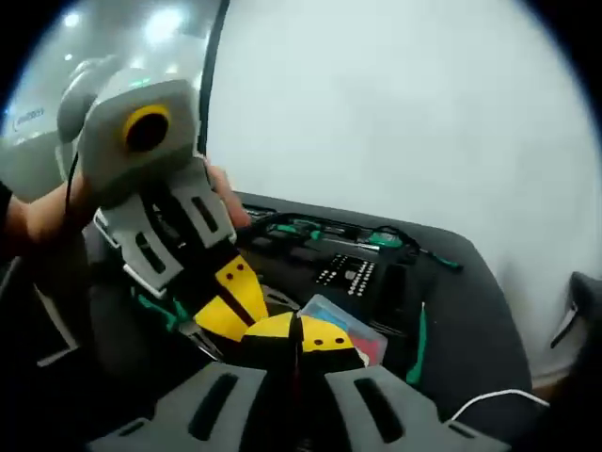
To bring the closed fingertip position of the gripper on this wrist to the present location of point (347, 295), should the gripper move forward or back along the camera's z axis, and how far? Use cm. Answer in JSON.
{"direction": "forward", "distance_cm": 5.7}

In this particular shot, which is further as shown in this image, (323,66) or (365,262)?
(323,66)

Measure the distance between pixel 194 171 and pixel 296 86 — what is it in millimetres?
697

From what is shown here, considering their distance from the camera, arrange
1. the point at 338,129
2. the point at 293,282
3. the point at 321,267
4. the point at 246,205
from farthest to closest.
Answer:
the point at 338,129 > the point at 246,205 > the point at 321,267 > the point at 293,282

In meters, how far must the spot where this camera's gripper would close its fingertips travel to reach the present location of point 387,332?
0.066

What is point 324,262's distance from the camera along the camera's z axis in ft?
0.815

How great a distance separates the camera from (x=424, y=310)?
0.609 feet

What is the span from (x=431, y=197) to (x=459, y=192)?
0.095 m

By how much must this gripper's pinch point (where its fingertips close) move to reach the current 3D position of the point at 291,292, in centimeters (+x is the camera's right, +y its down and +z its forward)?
(-1.9, 0.9, 6.0)

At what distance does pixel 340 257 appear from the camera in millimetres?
261

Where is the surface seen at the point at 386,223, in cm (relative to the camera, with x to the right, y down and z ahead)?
(23.9, -0.8, 50.9)

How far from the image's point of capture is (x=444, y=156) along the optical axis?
432 millimetres

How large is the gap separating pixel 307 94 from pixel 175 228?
0.696 meters

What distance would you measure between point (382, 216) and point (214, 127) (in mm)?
924

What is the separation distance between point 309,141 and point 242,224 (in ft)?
1.978

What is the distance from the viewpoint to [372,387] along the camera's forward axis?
46 mm

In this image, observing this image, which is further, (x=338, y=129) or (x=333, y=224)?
(x=338, y=129)

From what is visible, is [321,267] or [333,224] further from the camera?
[333,224]

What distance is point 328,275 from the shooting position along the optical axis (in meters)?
0.219

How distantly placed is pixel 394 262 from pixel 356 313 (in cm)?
11.9

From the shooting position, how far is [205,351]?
112 mm

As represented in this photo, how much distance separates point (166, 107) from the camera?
0.206 ft

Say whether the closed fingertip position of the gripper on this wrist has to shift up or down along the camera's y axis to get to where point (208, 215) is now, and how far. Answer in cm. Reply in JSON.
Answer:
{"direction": "up", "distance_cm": 6.3}

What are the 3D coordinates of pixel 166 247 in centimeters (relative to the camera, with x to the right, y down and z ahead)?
(-7.3, 1.1, 9.3)

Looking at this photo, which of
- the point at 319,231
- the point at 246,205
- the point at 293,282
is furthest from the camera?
the point at 246,205

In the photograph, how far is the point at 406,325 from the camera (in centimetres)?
13.4

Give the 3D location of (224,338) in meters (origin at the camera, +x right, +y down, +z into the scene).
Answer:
(-0.040, 0.060, 0.089)
